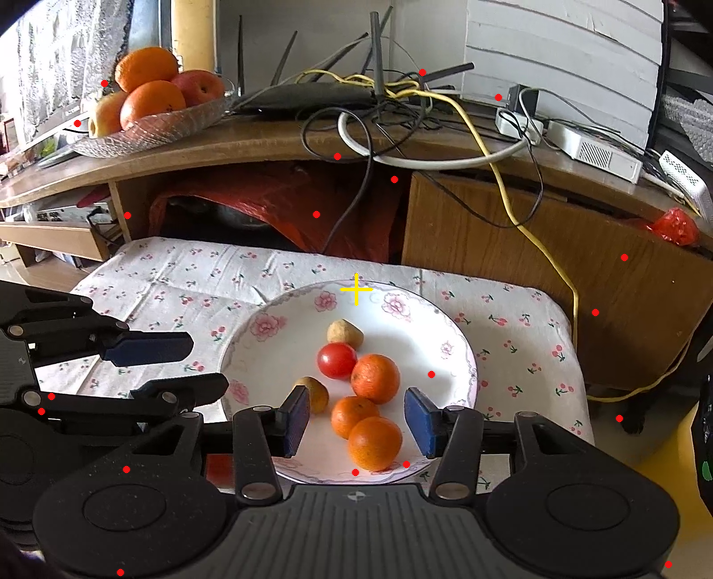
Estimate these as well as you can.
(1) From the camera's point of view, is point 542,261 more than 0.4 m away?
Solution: No
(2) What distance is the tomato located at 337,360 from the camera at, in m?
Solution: ~0.235 m
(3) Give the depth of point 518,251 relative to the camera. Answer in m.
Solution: ~0.309 m
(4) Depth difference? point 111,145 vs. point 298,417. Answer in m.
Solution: ~0.155 m
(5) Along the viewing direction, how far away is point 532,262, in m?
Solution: ~0.311 m
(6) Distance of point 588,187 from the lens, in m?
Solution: ~0.252 m
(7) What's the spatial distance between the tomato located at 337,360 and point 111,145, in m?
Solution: ~0.361 m
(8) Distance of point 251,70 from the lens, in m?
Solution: ~0.521 m
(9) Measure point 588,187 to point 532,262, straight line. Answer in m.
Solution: ~0.103 m
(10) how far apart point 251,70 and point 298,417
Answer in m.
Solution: ~0.700 m
